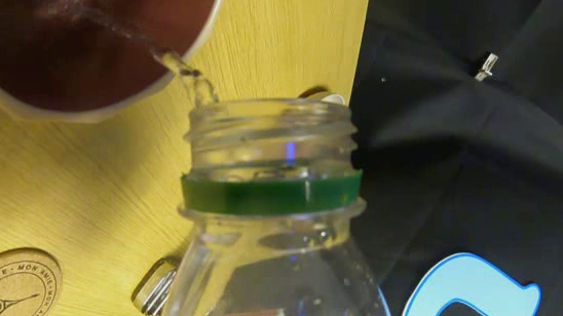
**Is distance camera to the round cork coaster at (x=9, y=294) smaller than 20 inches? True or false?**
true

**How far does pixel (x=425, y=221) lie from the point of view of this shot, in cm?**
68.2 centimeters

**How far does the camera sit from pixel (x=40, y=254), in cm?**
21.2 centimeters

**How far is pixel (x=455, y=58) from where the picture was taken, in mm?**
831 millimeters

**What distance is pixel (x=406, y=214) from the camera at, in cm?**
69.5 centimeters

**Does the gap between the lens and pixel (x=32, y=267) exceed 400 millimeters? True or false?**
false

